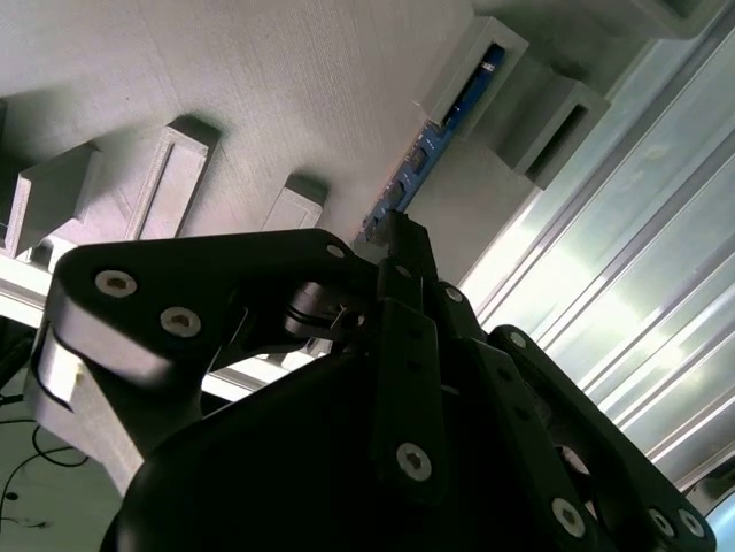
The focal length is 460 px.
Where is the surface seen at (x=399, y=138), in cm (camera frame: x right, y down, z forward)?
(1.3, -5.2, 17.8)

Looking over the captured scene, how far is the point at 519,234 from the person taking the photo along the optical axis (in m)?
0.205

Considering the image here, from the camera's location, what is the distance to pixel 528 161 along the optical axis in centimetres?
15.9

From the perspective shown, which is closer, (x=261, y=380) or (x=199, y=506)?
(x=199, y=506)

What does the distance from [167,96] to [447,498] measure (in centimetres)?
16.5

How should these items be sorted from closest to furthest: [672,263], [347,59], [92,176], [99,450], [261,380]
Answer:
1. [99,450]
2. [347,59]
3. [92,176]
4. [672,263]
5. [261,380]

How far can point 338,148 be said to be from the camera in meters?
0.179

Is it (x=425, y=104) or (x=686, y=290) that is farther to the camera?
(x=686, y=290)

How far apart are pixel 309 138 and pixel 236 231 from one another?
0.052 meters

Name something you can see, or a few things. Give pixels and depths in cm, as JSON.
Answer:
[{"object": "ram", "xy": [434, 145], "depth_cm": 15.7}, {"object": "grey holder", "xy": [295, 205], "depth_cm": 17.9}]

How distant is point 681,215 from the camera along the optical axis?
0.203 m

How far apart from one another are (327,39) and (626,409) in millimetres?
253

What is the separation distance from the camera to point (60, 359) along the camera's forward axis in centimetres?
7.6

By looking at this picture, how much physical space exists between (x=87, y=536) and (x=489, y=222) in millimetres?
1918

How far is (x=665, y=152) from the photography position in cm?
18.8

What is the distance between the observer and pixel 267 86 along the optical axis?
0.167 m

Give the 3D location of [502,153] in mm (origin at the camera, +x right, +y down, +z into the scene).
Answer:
(52, -45, 173)

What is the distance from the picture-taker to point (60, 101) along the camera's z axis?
0.169 metres
